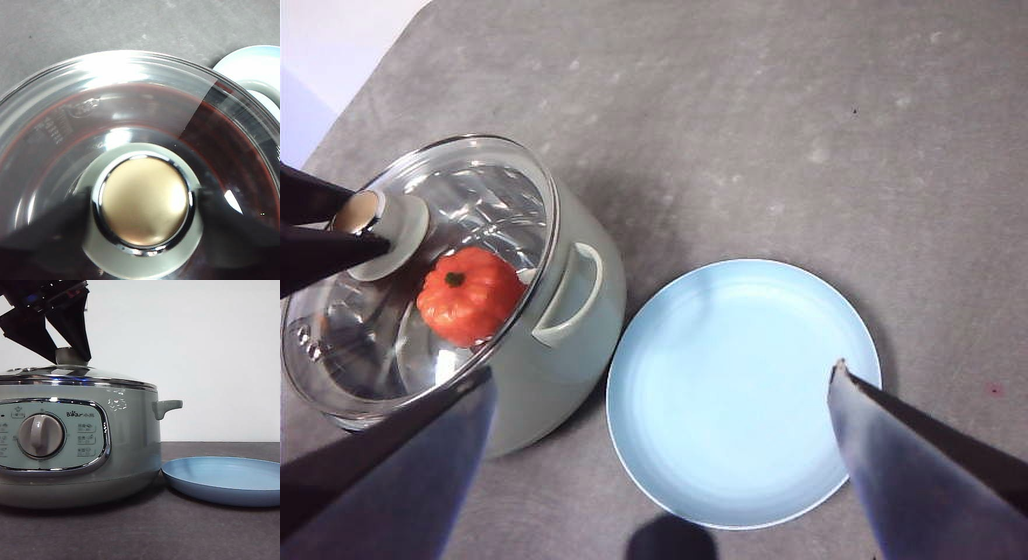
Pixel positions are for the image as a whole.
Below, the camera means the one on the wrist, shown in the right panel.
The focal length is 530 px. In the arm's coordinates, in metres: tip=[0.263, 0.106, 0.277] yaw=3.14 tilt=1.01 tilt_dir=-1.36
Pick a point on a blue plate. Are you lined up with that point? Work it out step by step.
Blue plate: pixel (743, 390)
Going straight down, the gripper lands at: (787, 543)
Error right in the picture: about -0.018 m
Error up in the picture: about 0.103 m
Picture right, in the arm's axes = (cos(yaw), sin(yaw)) = (cos(3.14), sin(3.14)) = (-1.000, 0.002)
Picture up, in the arm's axes = (-sin(yaw), cos(yaw)) = (-0.002, -1.000)
Move = error right * picture right + error up * picture up = -0.018 * (-1.000, 0.002) + 0.103 * (-0.002, -1.000) = (0.018, -0.103) m
New position = tip + move = (0.263, 0.106) + (0.018, -0.103) = (0.281, 0.003) m
Distance to move = sqrt(0.018^2 + (-0.103)^2) = 0.105 m
Lined up (within 0.02 m)? 0.105 >= 0.02, so no
